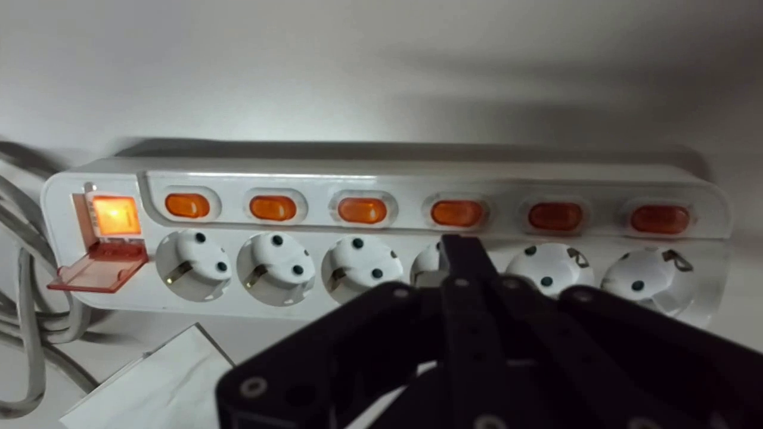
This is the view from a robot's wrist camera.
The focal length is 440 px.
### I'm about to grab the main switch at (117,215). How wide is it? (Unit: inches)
0.8

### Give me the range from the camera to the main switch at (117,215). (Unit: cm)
21.4

